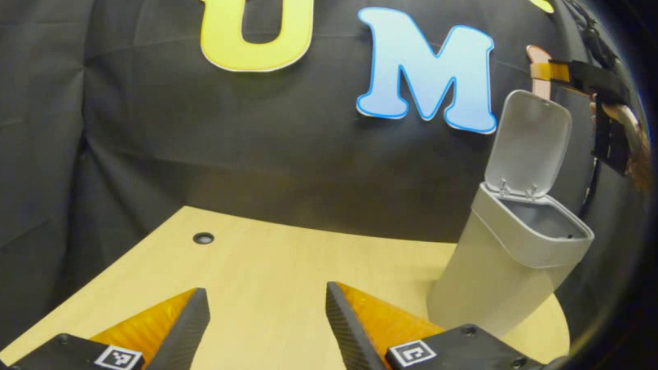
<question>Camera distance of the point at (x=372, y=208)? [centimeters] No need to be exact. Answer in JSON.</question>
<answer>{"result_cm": 69}</answer>
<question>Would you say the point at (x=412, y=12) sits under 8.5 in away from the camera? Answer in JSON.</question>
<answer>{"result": false}</answer>
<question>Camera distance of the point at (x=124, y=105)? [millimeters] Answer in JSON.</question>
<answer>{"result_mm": 583}</answer>
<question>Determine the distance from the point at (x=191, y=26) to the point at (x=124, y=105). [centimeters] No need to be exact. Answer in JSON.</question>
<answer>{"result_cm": 35}</answer>
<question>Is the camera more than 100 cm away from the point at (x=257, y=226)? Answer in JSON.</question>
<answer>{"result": false}</answer>
